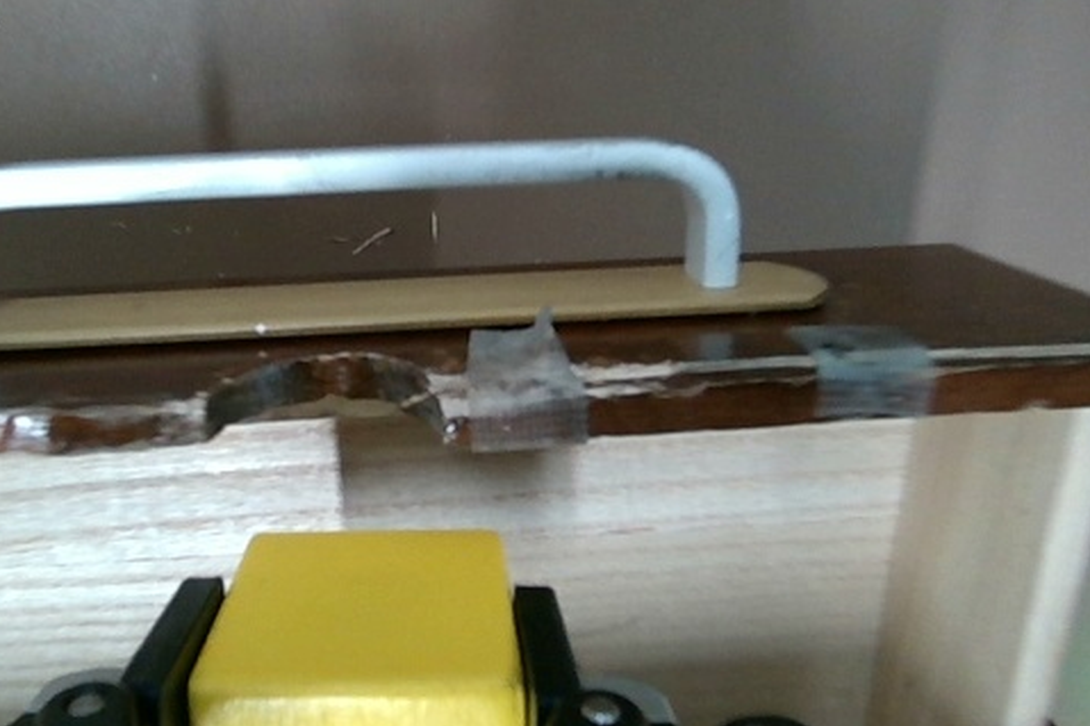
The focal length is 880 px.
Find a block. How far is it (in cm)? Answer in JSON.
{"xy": [356, 638], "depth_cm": 13.1}
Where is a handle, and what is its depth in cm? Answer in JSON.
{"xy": [324, 185], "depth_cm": 15.9}
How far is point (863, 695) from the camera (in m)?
0.229
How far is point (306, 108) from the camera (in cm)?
32.0
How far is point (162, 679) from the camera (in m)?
0.124
